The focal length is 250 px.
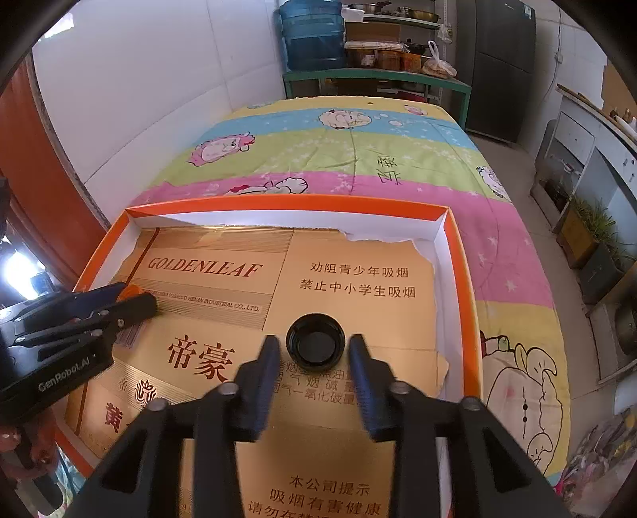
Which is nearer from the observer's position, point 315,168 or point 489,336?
point 489,336

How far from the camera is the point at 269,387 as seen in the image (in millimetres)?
82

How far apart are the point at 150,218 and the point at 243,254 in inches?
4.84

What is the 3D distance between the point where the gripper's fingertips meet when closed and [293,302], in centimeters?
3.3

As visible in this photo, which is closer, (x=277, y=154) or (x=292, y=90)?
(x=277, y=154)

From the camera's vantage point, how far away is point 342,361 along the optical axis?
12.5cm

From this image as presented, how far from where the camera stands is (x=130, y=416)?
0.108 m

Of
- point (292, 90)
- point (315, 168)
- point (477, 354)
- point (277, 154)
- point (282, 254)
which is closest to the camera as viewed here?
point (477, 354)

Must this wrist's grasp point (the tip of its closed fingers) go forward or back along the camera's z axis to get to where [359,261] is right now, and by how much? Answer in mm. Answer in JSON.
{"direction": "forward", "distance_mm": 33}

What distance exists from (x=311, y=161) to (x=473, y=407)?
266 millimetres

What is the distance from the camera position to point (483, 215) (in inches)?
7.35

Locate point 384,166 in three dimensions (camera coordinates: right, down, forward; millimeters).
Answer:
(74, -120, 237)

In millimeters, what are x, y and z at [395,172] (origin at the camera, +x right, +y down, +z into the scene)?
(83, -111, 229)

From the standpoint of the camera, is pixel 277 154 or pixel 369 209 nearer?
pixel 369 209

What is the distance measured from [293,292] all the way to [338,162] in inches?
6.63

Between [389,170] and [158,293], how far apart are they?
246mm

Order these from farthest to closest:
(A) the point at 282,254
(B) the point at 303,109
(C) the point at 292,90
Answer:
(C) the point at 292,90 > (B) the point at 303,109 > (A) the point at 282,254

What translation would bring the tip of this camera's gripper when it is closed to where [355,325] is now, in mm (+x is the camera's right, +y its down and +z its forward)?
(21, -10, 7)

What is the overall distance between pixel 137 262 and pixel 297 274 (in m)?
0.160

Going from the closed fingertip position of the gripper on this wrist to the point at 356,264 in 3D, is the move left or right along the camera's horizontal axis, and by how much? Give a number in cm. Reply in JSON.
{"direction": "right", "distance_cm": 2.6}

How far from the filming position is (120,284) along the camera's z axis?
15.3 centimetres

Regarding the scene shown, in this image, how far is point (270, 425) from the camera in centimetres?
10.8

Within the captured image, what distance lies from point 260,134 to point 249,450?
0.386m

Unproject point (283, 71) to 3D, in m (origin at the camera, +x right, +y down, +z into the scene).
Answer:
(-0.142, -0.893, 0.770)

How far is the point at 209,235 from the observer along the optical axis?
0.632ft

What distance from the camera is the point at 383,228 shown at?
16.7cm

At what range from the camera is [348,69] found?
2.391ft
